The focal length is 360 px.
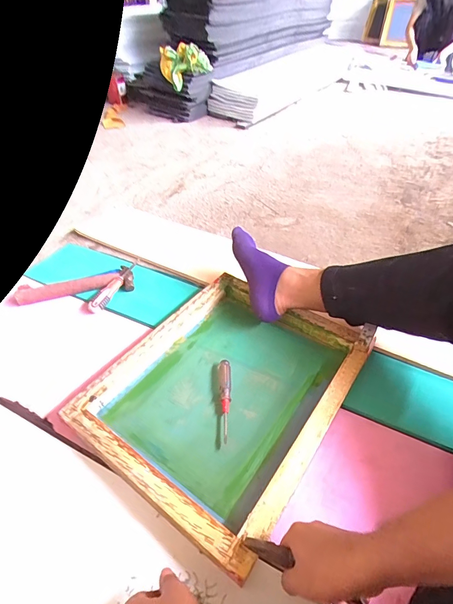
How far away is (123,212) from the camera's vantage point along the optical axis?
3.651 feet

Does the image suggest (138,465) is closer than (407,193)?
Yes

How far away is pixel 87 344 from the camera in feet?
2.437

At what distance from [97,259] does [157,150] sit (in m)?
0.740

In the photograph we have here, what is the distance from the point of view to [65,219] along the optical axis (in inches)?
43.24

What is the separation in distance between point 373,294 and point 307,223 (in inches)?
21.37

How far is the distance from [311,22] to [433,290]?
214.9 centimetres

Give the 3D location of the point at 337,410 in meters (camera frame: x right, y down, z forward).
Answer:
(0.186, 0.181, 0.600)

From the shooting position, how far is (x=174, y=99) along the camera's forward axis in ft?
5.205

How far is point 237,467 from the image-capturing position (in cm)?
56.0

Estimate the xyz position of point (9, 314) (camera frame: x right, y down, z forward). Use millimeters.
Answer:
(-468, 26, 771)

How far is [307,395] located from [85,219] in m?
0.819

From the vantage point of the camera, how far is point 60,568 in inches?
18.66

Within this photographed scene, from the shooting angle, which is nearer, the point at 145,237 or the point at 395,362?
the point at 395,362

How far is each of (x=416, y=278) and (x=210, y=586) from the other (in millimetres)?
514

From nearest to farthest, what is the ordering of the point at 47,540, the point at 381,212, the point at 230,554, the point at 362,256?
the point at 230,554
the point at 47,540
the point at 362,256
the point at 381,212

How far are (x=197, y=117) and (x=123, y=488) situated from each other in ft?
5.277

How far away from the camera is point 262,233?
106.0cm

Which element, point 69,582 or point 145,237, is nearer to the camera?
point 69,582

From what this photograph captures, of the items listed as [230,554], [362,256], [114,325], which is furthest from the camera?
[362,256]

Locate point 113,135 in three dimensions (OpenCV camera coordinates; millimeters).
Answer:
(-475, -702, 1514)

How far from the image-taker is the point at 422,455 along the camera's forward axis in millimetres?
559

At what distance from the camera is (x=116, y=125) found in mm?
1581
